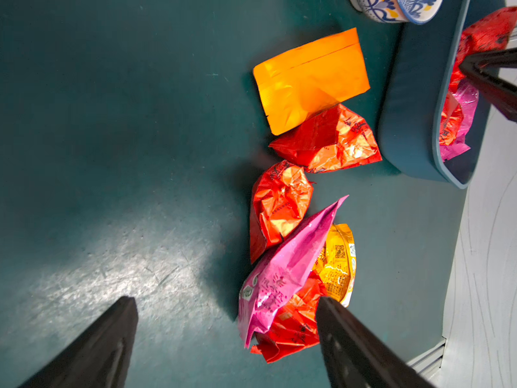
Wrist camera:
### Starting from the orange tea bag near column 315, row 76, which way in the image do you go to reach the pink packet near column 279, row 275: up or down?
down

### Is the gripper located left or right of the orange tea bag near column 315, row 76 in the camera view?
left

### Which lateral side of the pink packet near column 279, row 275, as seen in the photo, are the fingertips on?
left

